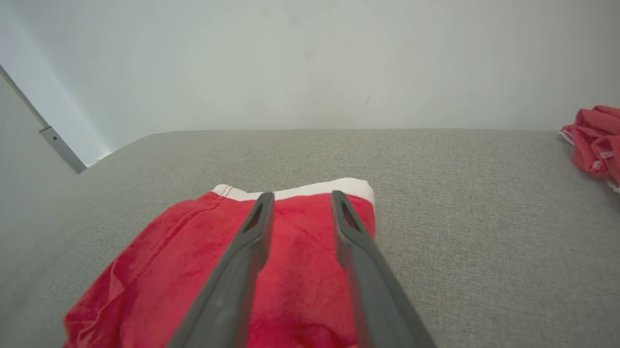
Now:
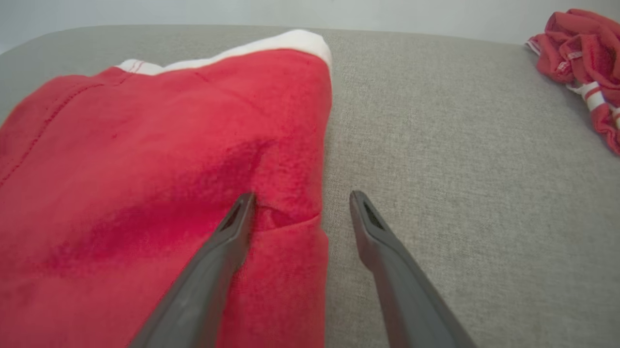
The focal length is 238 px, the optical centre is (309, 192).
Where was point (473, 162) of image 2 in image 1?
[511, 275]
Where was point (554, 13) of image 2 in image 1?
[580, 110]
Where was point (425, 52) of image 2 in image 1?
[456, 154]
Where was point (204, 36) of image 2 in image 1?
[266, 145]
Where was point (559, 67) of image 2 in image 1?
[593, 166]
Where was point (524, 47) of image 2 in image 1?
[558, 137]
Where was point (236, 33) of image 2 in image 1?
[290, 141]
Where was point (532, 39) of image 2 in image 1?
[565, 129]
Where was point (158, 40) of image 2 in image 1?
[231, 149]
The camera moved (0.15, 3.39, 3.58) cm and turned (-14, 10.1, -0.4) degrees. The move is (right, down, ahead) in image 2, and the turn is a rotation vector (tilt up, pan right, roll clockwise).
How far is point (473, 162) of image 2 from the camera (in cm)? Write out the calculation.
Same point in image 1: (511, 275)
Lens distortion: too large to triangulate
Estimated depth ≈ 14.7 cm
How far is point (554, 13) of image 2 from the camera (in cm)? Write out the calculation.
Same point in image 1: (580, 110)
Lens distortion: too large to triangulate
Estimated depth ≈ 22.0 cm
